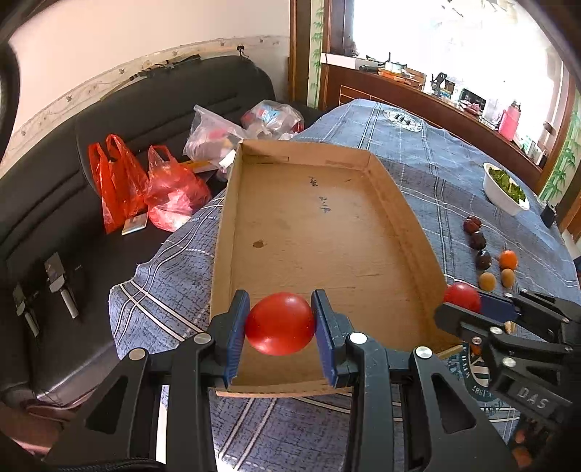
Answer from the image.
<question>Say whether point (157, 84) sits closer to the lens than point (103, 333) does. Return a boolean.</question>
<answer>False</answer>
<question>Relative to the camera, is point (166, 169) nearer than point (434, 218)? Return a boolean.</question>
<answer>False</answer>
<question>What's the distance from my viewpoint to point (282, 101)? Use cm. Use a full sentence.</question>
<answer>The camera sees point (282, 101) at a depth of 120 centimeters.</answer>
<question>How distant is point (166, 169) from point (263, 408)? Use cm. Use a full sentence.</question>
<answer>In the real scene, point (263, 408) and point (166, 169) are separated by 69 centimeters, point to point.</answer>
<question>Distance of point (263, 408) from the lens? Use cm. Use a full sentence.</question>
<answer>The camera depth at point (263, 408) is 13 centimeters.</answer>
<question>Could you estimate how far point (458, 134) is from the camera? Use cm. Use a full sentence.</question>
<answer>In camera coordinates, point (458, 134) has a depth of 61 centimeters.</answer>
